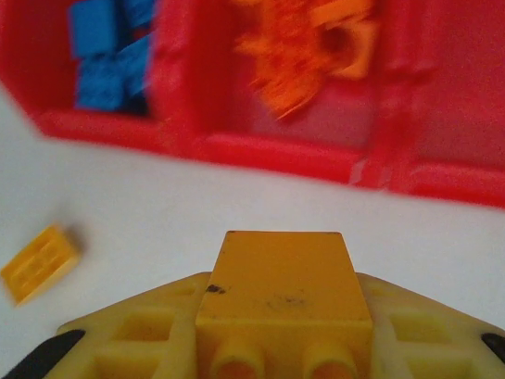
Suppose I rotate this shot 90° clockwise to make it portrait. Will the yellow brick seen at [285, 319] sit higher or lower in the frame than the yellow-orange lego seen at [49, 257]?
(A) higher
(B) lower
B
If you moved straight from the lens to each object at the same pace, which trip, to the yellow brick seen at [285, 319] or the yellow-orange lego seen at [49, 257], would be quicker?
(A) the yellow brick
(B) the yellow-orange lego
A
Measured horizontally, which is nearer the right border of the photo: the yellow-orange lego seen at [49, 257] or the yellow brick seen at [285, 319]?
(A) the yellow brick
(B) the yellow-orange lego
A
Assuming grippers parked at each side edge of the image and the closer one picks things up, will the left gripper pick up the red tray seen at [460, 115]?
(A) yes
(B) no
B
